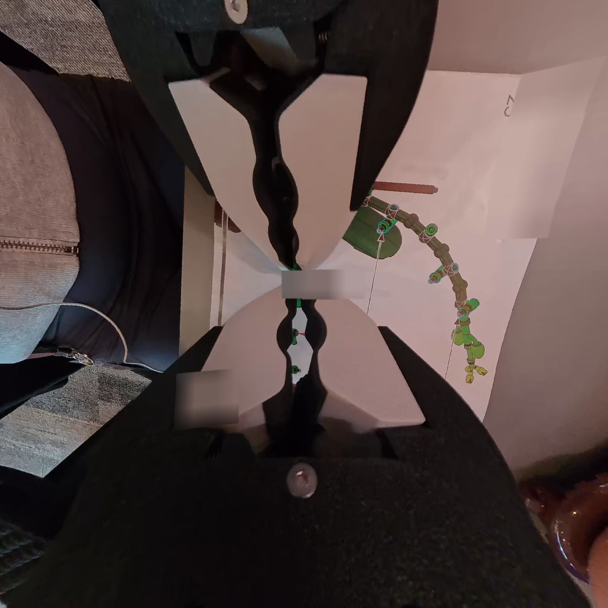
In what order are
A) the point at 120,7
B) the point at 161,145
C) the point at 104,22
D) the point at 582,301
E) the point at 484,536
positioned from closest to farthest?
the point at 484,536
the point at 120,7
the point at 582,301
the point at 161,145
the point at 104,22

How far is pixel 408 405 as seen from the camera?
0.221ft

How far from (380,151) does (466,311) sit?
0.109m

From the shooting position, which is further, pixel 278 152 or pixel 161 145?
pixel 161 145

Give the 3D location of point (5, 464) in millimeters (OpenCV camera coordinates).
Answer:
(-1461, 787, 1250)

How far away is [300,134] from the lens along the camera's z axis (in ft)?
0.267

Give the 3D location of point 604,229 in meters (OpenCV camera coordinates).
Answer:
(0.152, -0.038, 0.128)

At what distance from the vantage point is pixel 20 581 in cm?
23.4

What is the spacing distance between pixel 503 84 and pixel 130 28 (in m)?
0.155

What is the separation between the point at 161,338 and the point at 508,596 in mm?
338

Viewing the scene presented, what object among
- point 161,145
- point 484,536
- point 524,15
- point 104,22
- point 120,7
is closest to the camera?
point 484,536

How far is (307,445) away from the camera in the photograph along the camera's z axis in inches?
6.83

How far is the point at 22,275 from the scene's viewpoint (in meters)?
0.191

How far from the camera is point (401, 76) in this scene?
6.4 cm

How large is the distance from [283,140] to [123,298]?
26.9 cm

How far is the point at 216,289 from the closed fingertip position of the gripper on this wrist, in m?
0.058

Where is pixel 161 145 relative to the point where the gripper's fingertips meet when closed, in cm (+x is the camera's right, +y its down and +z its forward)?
(-14.8, -15.5, 12.4)

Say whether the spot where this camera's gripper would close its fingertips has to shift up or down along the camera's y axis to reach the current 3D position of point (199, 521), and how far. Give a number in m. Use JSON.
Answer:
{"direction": "down", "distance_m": 0.048}

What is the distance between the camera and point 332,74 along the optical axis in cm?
6.8

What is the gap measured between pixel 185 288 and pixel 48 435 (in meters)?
1.599

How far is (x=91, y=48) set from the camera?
802 mm

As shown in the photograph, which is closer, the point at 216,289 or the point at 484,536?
the point at 484,536

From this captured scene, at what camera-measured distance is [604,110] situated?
11.9 cm

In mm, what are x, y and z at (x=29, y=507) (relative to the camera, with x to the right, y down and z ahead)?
(-252, 187, 235)

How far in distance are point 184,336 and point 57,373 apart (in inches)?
16.53

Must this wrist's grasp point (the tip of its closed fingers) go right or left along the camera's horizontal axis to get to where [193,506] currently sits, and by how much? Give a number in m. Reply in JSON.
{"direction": "left", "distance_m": 0.019}

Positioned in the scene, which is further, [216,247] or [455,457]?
[216,247]
